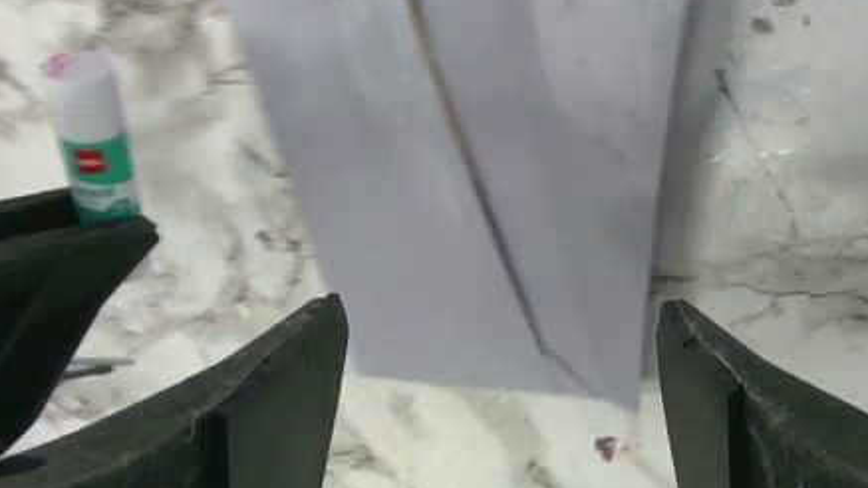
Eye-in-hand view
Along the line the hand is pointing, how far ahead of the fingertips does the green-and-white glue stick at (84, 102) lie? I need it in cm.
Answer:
9.1cm
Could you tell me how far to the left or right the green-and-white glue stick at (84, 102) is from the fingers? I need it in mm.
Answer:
left: 124mm
